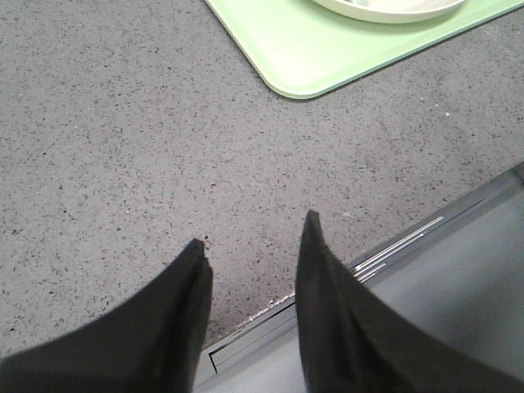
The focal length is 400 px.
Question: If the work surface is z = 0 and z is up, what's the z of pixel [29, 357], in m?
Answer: about 0.198 m

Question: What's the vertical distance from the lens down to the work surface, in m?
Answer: about 0.269 m

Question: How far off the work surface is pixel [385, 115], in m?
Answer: about 0.000 m

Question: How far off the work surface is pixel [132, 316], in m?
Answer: about 0.187 m

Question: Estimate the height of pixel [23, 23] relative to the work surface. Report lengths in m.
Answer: about 0.000 m

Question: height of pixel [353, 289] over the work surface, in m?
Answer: about 0.179 m

